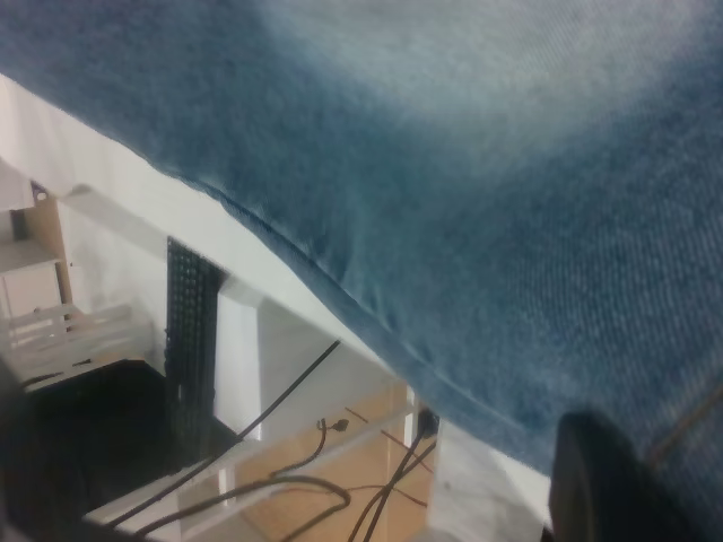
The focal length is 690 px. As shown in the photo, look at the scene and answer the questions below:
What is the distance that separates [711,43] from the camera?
0.502ft

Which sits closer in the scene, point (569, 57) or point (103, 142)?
point (569, 57)

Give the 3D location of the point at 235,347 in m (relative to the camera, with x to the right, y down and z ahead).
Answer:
(-0.203, 0.120, 1.169)

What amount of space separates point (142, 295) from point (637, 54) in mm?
1367

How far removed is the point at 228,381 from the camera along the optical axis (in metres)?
1.221

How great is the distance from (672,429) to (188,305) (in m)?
1.138

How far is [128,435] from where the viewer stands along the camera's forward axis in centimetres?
123.0

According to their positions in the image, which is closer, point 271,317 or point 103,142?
point 103,142

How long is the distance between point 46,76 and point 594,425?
208 millimetres

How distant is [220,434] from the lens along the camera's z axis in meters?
1.278

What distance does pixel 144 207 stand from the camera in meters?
0.410

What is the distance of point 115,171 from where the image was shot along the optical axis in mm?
424

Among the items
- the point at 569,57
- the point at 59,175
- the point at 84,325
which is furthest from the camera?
the point at 84,325

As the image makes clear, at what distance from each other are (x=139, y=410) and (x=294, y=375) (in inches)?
12.42

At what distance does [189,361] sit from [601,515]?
1.213m

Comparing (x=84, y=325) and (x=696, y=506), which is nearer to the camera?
(x=696, y=506)

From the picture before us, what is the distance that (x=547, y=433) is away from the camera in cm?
13.1

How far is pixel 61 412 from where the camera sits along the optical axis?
1254 mm

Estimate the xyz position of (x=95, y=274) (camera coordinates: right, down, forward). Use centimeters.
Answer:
(-60.0, -0.4, 159.8)

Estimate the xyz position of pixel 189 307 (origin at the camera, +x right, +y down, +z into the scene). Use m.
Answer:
(-0.289, 0.054, 1.199)

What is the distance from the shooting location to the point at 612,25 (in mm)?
168

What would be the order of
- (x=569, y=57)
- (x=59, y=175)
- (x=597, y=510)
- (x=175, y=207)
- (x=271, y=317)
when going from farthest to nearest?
(x=271, y=317) > (x=59, y=175) > (x=175, y=207) > (x=569, y=57) > (x=597, y=510)
